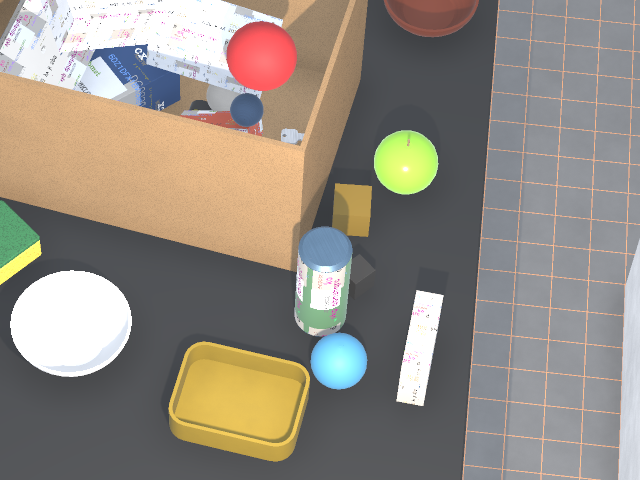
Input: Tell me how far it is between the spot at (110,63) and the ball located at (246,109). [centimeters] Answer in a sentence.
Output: As the crow flies, the spot at (110,63) to the ball located at (246,109) is 20 cm.
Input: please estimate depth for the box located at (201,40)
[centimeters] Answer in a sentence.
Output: The estimated depth of the box located at (201,40) from the camera is 229 cm.
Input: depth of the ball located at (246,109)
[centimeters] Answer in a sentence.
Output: The ball located at (246,109) is at a depth of 226 cm.
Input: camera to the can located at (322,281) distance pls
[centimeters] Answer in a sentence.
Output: The camera is separated from the can located at (322,281) by 218 cm.
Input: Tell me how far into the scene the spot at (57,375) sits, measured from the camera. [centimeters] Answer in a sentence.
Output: The photo places the spot at (57,375) at a depth of 224 cm.
